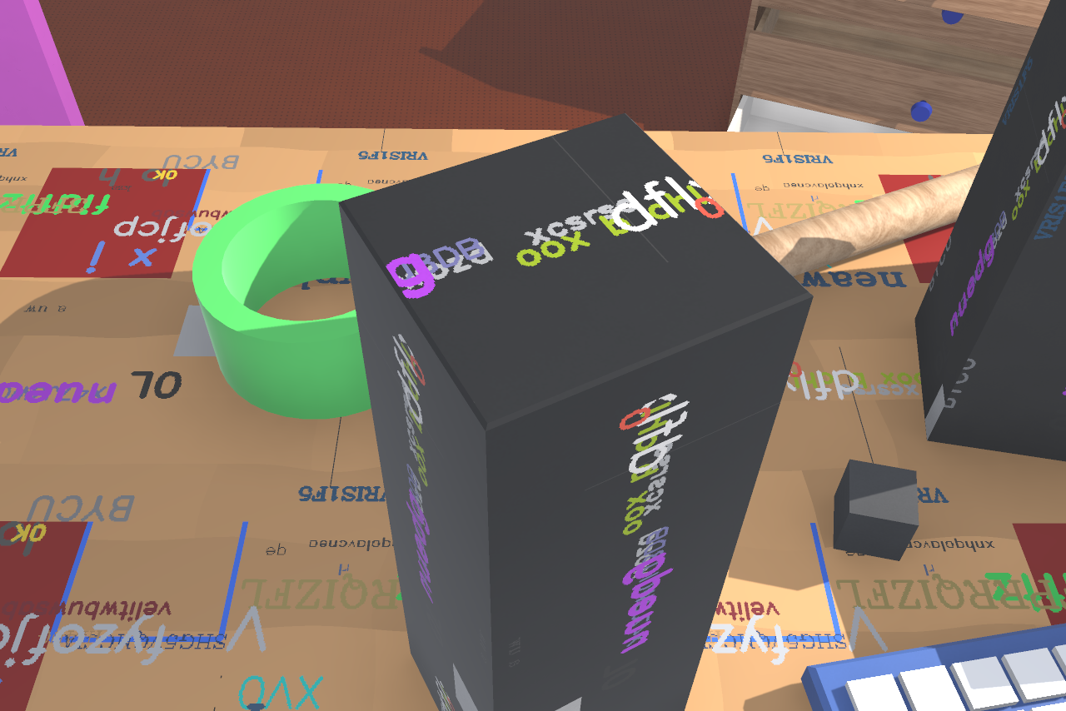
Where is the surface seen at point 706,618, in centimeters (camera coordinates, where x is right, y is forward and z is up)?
(4.9, 28.4, -7.4)

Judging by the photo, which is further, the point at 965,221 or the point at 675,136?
the point at 675,136

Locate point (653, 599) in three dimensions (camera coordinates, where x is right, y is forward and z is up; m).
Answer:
(0.030, 0.255, -0.062)

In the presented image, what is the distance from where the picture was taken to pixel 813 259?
1.581ft

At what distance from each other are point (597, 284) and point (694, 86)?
161.3 cm

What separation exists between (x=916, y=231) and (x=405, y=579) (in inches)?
12.93

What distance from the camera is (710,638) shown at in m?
0.367

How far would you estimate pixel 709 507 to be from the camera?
0.234 metres

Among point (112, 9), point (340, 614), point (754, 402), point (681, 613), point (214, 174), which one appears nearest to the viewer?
point (754, 402)

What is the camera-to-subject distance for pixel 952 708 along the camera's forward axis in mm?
333

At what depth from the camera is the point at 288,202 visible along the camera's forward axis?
454 millimetres

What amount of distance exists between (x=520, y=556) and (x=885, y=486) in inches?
8.81

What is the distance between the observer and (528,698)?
25.9 cm

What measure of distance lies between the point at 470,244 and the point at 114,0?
6.408ft

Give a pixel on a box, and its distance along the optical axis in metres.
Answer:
(566, 414), 0.178 metres

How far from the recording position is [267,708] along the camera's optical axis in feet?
1.137

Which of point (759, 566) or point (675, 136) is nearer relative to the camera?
point (759, 566)

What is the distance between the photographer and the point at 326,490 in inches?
16.03
